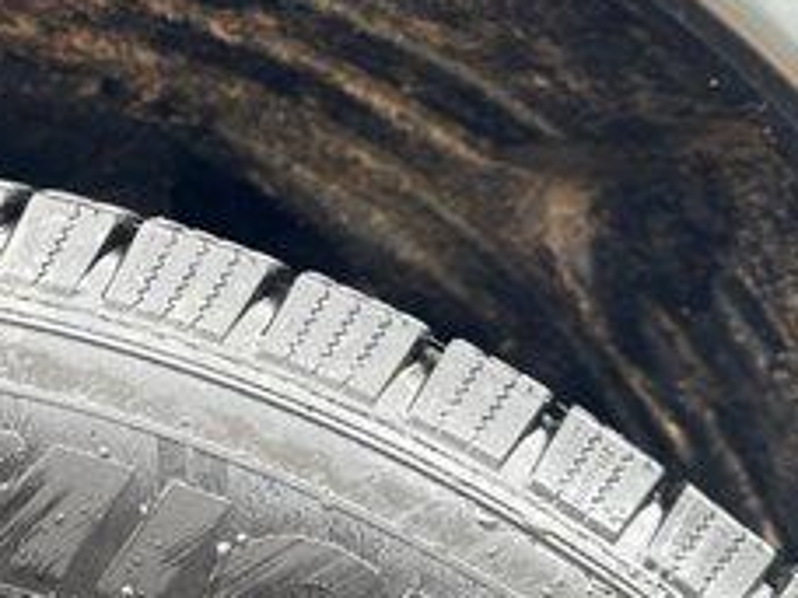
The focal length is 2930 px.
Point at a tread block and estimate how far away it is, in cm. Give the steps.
Position in the image: (341, 337)
Opposite edges: (274, 319), (411, 354)
Apparent size = √((411 − 274)² + (354 − 319)²) = 141 px
True size ≈ 3.2 cm
Depth = focal length × true size / apparent size = 2930 × 3.2 / 141 = 66.5 cm
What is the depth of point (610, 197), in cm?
77.5
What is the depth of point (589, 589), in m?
0.651
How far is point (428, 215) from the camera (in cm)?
79.9
